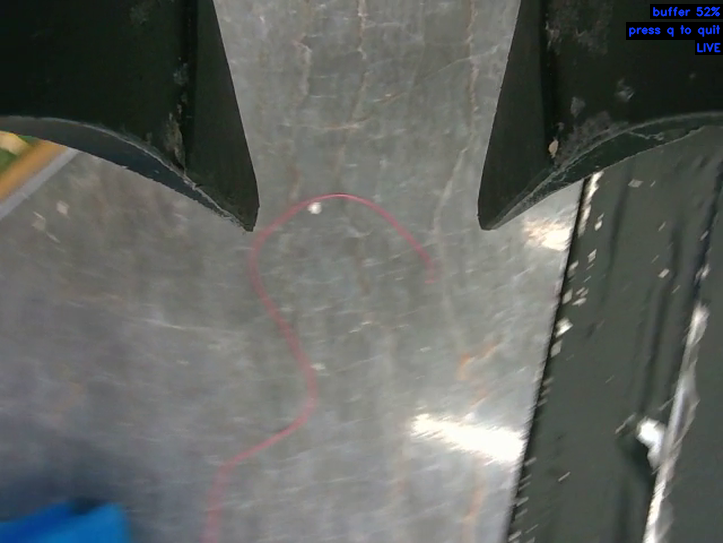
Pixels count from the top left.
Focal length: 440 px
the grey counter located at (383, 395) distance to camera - 26.0 centimeters
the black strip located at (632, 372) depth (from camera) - 22.6 centimeters
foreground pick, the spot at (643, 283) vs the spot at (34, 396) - the spot at (643, 283)
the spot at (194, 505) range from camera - 28.5 centimeters
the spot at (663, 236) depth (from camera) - 22.7 centimeters
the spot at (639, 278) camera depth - 22.9 centimeters
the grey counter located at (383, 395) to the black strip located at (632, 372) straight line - 13.3 centimeters
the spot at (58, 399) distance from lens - 31.9 centimeters
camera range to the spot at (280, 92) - 29.0 centimeters
